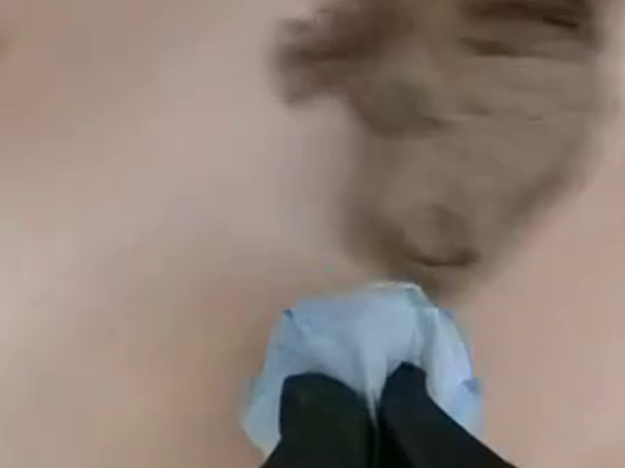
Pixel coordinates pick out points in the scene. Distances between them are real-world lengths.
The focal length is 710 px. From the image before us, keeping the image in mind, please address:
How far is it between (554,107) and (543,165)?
0.43 inches

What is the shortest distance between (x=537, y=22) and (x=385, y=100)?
2.9cm

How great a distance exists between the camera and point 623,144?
14.3 cm

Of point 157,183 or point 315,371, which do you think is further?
point 157,183

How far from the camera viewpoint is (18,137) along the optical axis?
134 millimetres

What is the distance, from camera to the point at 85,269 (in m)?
0.132

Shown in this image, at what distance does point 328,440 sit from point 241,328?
0.184 ft

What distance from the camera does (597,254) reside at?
0.140m

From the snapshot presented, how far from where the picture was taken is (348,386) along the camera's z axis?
9.9 centimetres

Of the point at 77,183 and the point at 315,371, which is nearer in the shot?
the point at 315,371

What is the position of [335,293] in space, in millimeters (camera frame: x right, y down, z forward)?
(4, 12, 135)

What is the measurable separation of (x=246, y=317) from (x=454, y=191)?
4.5 centimetres

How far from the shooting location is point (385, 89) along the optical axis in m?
0.132

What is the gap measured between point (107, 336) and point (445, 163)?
0.070 m

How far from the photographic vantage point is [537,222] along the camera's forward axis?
14.0cm

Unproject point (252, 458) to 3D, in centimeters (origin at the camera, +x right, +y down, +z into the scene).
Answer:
(-1.1, 4.2, 12.9)

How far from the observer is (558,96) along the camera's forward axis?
0.133 m

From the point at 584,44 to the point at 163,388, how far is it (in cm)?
10.2

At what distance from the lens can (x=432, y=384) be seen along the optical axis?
0.371 ft

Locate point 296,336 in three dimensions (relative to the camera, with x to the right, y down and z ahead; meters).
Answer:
(-0.003, 0.017, 0.113)

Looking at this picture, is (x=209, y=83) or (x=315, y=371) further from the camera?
(x=209, y=83)
